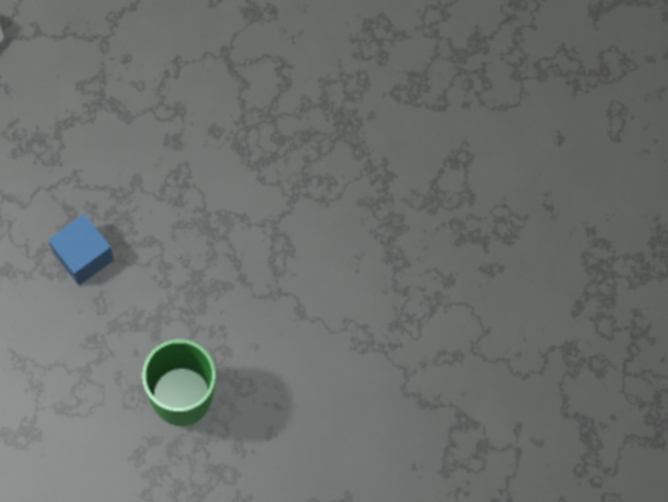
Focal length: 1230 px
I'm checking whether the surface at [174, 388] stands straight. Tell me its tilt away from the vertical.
90°
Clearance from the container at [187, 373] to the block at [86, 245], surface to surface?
0.083 m
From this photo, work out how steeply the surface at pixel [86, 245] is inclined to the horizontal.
0°
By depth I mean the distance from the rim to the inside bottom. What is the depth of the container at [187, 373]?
0.065 m
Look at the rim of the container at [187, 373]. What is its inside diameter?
0.041 m
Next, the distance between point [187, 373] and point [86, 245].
0.109 m
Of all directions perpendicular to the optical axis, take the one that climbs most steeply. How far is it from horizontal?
19°
